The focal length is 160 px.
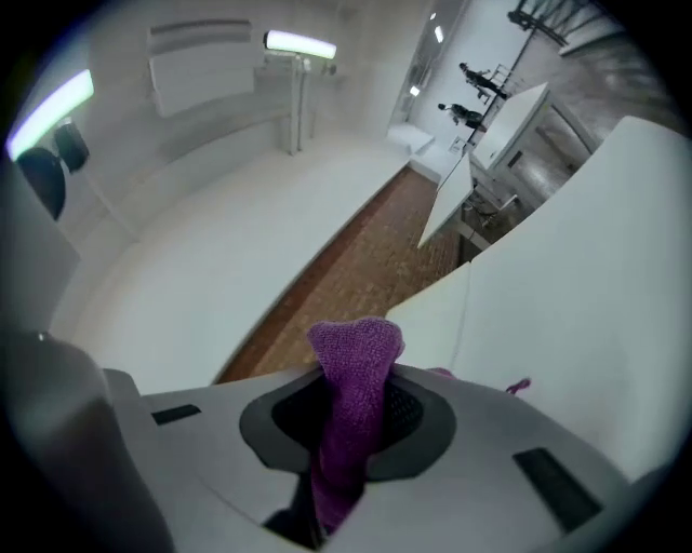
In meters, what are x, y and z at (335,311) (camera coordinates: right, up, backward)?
(-0.113, -0.238, -1.232)

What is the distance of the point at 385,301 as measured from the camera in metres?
1.360

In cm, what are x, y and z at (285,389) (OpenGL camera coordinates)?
(-2.9, -5.0, -6.4)

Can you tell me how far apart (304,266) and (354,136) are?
2976mm

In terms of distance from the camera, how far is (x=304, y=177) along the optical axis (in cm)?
167.8

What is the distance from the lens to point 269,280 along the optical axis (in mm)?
1107

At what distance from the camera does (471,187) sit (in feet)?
2.325

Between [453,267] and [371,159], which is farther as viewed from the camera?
[371,159]

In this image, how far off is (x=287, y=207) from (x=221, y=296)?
97.1cm

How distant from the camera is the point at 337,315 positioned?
1.222 metres

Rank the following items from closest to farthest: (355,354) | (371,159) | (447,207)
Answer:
(355,354)
(447,207)
(371,159)

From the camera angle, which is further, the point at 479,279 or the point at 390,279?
the point at 390,279

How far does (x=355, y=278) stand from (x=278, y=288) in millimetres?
628

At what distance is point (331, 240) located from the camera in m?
1.410

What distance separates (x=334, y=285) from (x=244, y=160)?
199.2cm

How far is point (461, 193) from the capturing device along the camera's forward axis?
83.3 centimetres

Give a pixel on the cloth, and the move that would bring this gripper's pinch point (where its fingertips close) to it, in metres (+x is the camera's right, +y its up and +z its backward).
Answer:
(354,363), offset (0.009, 0.011, 0.028)

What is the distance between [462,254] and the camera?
181.9 centimetres
